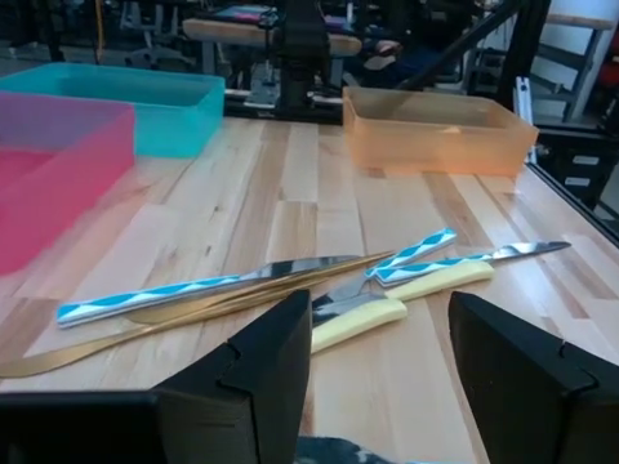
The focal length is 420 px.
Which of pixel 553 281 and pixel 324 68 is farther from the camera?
pixel 324 68

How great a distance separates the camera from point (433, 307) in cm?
31.4

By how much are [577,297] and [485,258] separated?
0.08 meters

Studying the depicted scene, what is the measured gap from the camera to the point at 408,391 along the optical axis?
9.69 inches

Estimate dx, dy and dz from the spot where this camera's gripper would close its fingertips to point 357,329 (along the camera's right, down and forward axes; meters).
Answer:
(0.014, 0.045, 0.168)

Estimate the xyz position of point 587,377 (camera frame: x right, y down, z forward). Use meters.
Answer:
(0.041, 0.022, 0.059)

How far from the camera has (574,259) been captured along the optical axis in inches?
15.06

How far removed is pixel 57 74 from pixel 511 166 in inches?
25.94

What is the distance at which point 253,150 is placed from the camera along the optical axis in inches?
22.56

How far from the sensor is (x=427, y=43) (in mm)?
2257

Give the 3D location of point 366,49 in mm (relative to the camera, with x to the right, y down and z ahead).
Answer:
(289, -911, 2068)

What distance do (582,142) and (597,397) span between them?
2.643ft

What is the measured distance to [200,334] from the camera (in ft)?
0.91

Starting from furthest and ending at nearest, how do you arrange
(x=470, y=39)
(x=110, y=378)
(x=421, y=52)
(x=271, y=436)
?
(x=421, y=52), (x=470, y=39), (x=110, y=378), (x=271, y=436)

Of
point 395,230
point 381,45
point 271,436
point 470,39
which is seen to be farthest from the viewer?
point 381,45

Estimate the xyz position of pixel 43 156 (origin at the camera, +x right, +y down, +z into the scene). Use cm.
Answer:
(-30.6, -8.7, 50.4)

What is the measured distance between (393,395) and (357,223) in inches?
8.08

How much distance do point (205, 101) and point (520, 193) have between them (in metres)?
0.42

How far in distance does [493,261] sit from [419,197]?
13.1 centimetres

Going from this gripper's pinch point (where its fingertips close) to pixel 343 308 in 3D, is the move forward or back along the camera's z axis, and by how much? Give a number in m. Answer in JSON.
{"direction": "forward", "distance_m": 0.189}

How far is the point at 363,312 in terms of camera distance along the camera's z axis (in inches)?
11.10

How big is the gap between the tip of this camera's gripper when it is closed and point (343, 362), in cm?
16.7

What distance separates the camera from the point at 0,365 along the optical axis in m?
0.25

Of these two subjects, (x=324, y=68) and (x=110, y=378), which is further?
(x=324, y=68)

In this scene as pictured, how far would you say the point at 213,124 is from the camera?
600mm

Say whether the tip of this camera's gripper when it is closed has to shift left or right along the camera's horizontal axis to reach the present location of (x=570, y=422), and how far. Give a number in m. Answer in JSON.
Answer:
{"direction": "right", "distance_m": 0.018}
